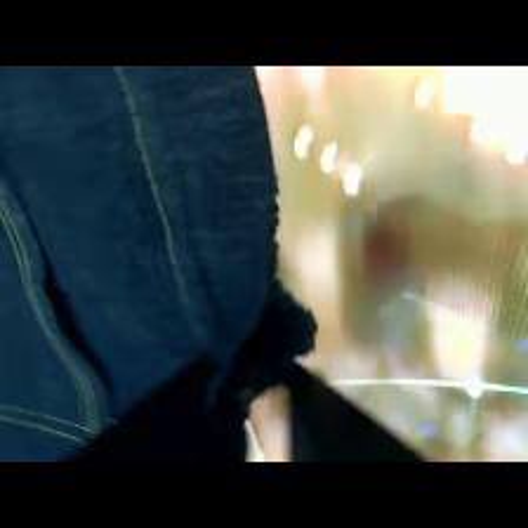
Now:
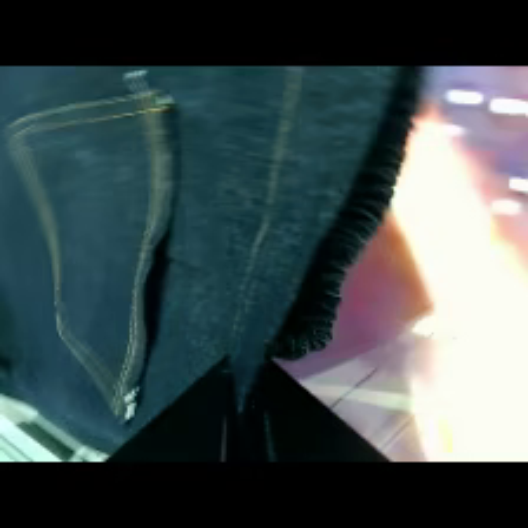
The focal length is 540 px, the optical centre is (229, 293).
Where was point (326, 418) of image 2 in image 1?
on the gripper
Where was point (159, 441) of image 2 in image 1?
on the gripper
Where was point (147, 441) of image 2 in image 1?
on the gripper
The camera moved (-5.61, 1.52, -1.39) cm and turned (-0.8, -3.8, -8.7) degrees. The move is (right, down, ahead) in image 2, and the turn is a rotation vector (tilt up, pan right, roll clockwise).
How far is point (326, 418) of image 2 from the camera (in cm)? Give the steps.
Match in image 1: it moves with the camera, so can't triangulate
Depth by eye: about 12.1 cm
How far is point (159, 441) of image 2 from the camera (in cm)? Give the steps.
Match in image 1: it moves with the camera, so can't triangulate
Depth by eye: about 11.0 cm
